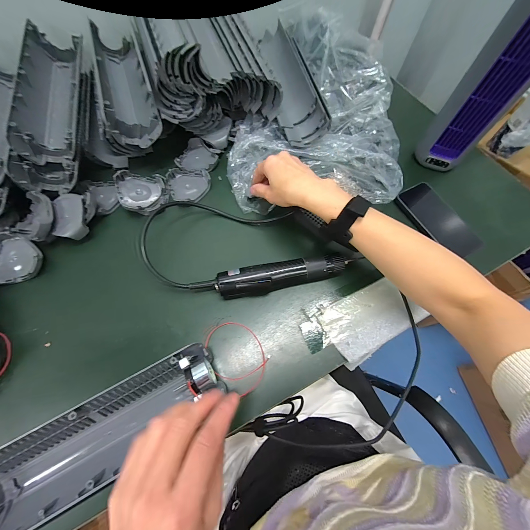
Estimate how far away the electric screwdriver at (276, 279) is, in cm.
36.6
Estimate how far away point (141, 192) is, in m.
0.412
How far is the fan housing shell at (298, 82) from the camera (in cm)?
46.9
